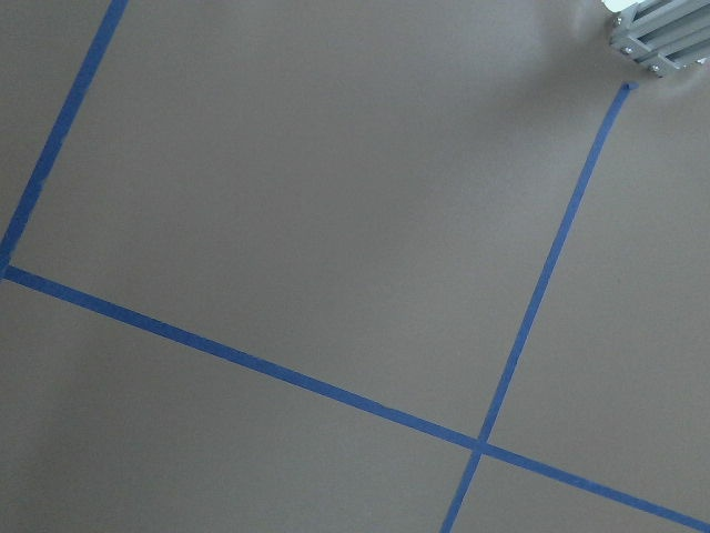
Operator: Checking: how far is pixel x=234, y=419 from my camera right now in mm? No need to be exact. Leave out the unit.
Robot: 398
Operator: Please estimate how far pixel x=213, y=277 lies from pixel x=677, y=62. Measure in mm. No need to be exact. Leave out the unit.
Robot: 431
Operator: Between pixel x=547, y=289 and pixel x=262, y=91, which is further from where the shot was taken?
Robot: pixel x=547, y=289
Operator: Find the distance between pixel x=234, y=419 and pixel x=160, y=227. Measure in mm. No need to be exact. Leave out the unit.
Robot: 156
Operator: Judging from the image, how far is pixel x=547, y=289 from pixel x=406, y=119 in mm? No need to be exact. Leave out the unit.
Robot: 194
